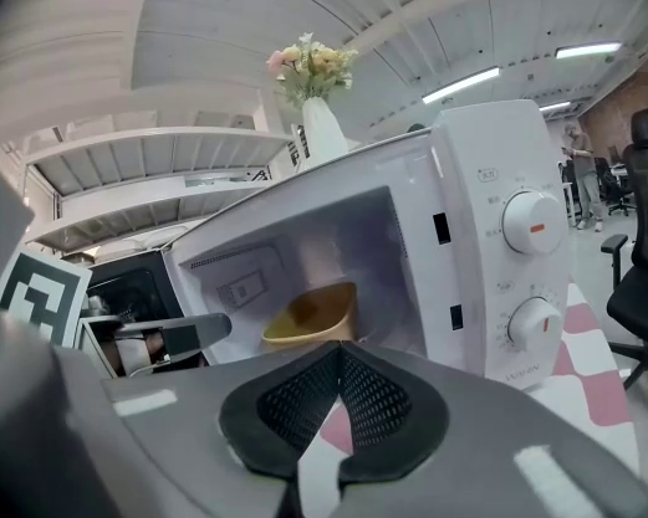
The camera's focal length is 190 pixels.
What's the depth to the spot at pixel [379, 262]?
0.401 m
At what distance from the camera does the spot at pixel [265, 86] appear?
1.754 m
i need the depth for the spot at pixel [296, 208]
0.156 m
I'm trying to tell which is farther from the camera, the spot at pixel [386, 377] or the spot at pixel [493, 352].
The spot at pixel [493, 352]
how far away is the spot at pixel [286, 152] from the camera in this shot
1.873 m
The spot at pixel [215, 329] and the spot at pixel [379, 262]: distance?
0.337 m
Checking: how far is the spot at pixel [215, 329] from my camera right now?
0.149 m
